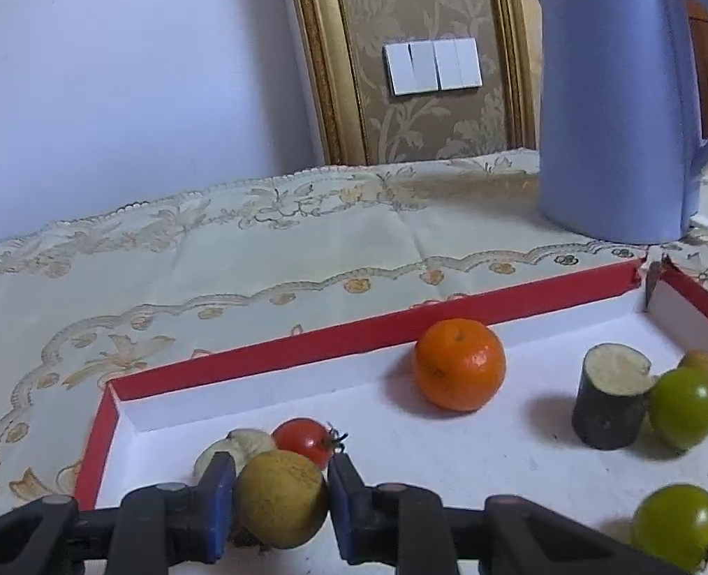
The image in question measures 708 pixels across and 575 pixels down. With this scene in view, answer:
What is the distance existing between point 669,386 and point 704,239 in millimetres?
265

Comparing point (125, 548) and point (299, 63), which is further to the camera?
point (299, 63)

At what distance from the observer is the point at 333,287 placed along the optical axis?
367mm

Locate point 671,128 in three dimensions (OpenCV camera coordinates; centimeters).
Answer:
(25.1, -12.9, 34.0)

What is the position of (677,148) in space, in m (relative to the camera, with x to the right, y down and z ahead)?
(0.260, -0.114, 0.346)

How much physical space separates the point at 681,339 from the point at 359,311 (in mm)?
202

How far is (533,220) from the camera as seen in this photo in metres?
0.438

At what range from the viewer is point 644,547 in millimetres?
143

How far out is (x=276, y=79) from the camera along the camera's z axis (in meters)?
0.882

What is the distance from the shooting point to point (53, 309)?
1.315 ft

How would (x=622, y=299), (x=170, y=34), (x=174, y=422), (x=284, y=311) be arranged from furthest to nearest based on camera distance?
(x=170, y=34) > (x=284, y=311) > (x=622, y=299) > (x=174, y=422)

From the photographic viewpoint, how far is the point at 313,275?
1.273ft

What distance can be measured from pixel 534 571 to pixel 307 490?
77mm

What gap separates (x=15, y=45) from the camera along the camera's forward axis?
2.337 feet

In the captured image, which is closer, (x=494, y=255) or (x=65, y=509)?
(x=65, y=509)

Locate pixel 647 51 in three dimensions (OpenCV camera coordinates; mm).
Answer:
(226, -181, 318)

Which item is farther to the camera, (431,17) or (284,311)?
(431,17)

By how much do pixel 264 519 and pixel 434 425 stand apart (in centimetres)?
12.1

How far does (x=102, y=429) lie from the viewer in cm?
21.3

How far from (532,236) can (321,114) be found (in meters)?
0.528

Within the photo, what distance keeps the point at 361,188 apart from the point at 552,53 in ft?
0.848

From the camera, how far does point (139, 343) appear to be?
0.332 m

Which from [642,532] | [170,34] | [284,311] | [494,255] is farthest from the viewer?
[170,34]
